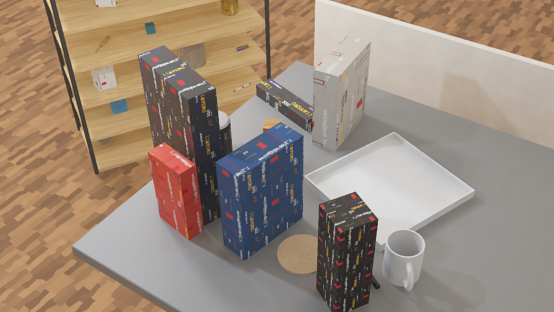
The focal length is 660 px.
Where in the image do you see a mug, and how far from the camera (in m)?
(400, 265), 1.173 m

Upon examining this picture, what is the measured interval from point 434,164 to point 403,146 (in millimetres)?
97

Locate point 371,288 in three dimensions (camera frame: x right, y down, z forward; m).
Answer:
(0.174, 0.243, 1.206)

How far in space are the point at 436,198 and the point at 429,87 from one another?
0.455m

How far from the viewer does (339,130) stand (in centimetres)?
148.3

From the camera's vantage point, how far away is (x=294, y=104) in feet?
5.222

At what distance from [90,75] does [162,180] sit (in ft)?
4.304

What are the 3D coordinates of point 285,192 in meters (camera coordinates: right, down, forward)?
(0.017, 0.070, 1.256)

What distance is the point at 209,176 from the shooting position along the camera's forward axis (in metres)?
1.267

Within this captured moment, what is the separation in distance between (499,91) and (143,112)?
4.496 ft

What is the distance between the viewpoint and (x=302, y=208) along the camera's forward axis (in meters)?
1.330

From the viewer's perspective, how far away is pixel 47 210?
7.664 feet

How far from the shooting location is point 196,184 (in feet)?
4.068

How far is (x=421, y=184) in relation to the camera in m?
1.413

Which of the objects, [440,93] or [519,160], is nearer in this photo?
[519,160]

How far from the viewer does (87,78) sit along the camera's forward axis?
2.419 meters

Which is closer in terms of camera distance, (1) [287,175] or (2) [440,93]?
(1) [287,175]

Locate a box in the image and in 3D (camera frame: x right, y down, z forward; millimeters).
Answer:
(340, 91), at (136, -137, 1411)

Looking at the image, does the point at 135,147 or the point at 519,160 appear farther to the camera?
the point at 135,147
